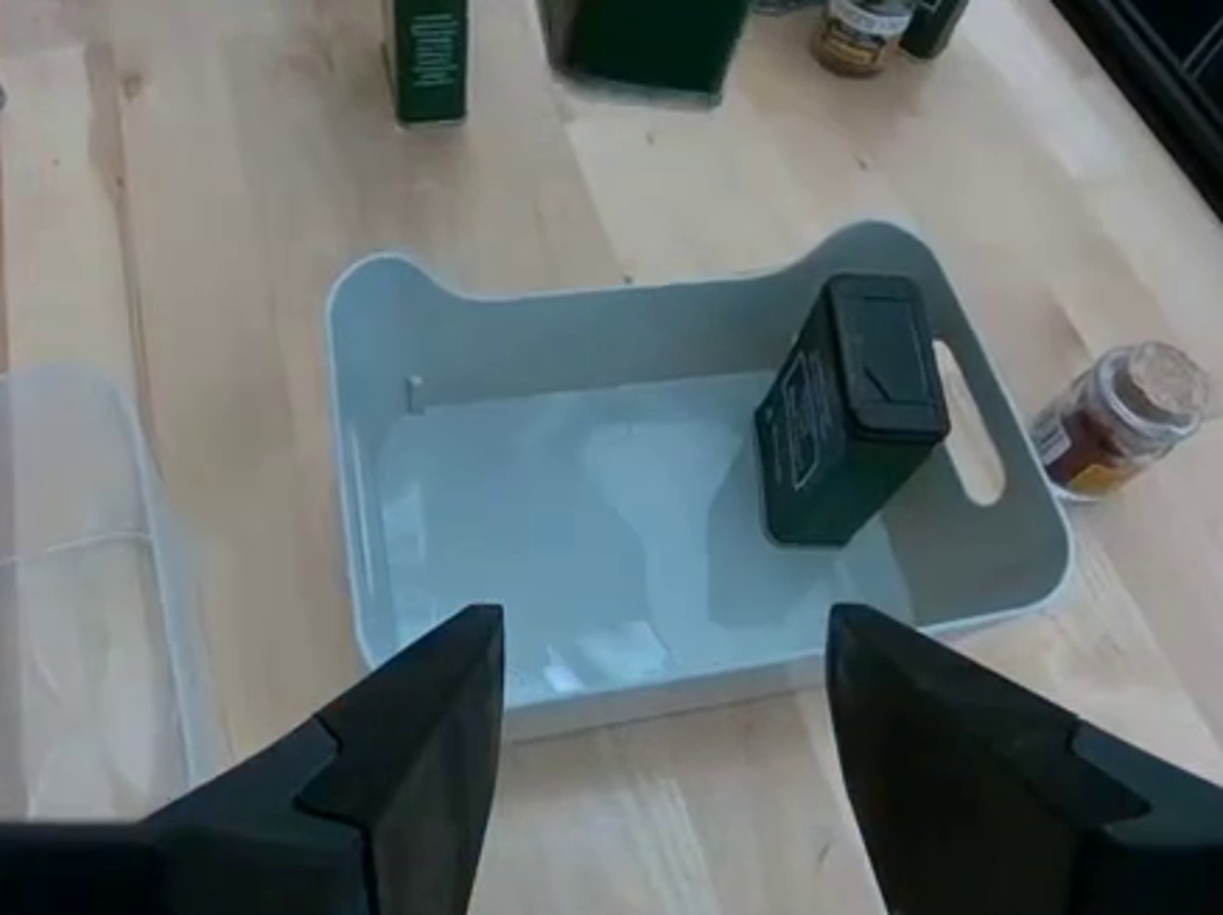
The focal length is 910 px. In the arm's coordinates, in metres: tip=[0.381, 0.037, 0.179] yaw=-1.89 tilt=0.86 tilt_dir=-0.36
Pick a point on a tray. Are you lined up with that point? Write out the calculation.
Tray: pixel (547, 409)
Spot straight below the gripper: (582, 838)
Gap right in the picture ≈ -0.013 m
Gap up in the picture ≈ 0.151 m
Picture right, in the arm's axes = (cos(yaw), sin(yaw)) = (cos(-1.89), sin(-1.89)) = (-0.314, -0.949)
Picture up, in the arm's axes = (-sin(yaw), cos(yaw)) = (0.949, -0.314)
Move = gap right × picture right + gap up × picture up = -0.013 × (-0.314, -0.949) + 0.151 × (0.949, -0.314) = (0.147, -0.035) m
Goal = tip + move = (0.381, 0.037) + (0.147, -0.035) = (0.528, 0.002) m
Length of the move = √(0.147² + (-0.035)²) = 0.151 m
Lined up (within 0.02 m)? 0.151 ≥ 0.02, so no
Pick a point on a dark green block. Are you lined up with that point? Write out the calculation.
Dark green block: pixel (849, 418)
Spot straight below the gripper: (582, 838)
Gap right in the picture ≈ 0.072 m
Gap up in the picture ≈ 0.104 m
Picture right, in the arm's axes = (cos(yaw), sin(yaw)) = (cos(-1.89), sin(-1.89)) = (-0.314, -0.949)
Picture up, in the arm's axes = (-sin(yaw), cos(yaw)) = (0.949, -0.314)
Move = gap right × picture right + gap up × picture up = 0.072 × (-0.314, -0.949) + 0.104 × (0.949, -0.314) = (0.076, -0.101) m
Goal = tip + move = (0.381, 0.037) + (0.076, -0.101) = (0.457, -0.064) m
Length of the move = √(0.076² + (-0.101)²) = 0.126 m
Lined up (within 0.02 m)? 0.126 ≥ 0.02, so no
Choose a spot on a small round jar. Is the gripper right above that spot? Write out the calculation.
Small round jar: pixel (1129, 407)
Spot straight below the gripper: (582, 838)
Gap right in the picture ≈ 0.186 m
Gap up in the picture ≈ 0.135 m
Picture right, in the arm's axes = (cos(yaw), sin(yaw)) = (cos(-1.89), sin(-1.89)) = (-0.314, -0.949)
Picture up, in the arm's axes = (-sin(yaw), cos(yaw)) = (0.949, -0.314)
Move = gap right × picture right + gap up × picture up = 0.186 × (-0.314, -0.949) + 0.135 × (0.949, -0.314) = (0.070, -0.219) m
Goal = tip + move = (0.381, 0.037) + (0.070, -0.219) = (0.451, -0.182) m
Length of the move = √(0.070² + (-0.219)²) = 0.230 m
Lined up (within 0.02 m)? 0.230 ≥ 0.02, so no
